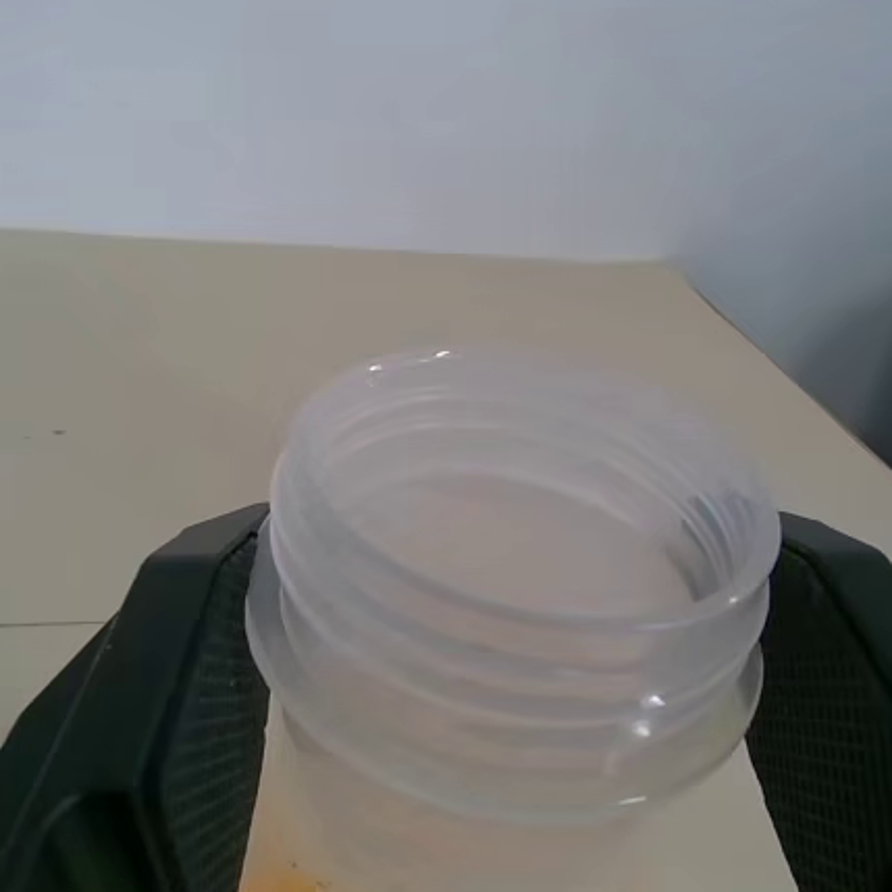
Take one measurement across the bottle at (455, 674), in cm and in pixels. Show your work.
Real span ≈ 4.6 cm
Opposite edges: (257, 660), (755, 697)
Apparent span = √((755 − 257)² + (697 − 660)²) = 499 px
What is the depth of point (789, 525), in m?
0.08
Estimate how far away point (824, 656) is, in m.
0.07
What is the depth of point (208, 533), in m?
0.08
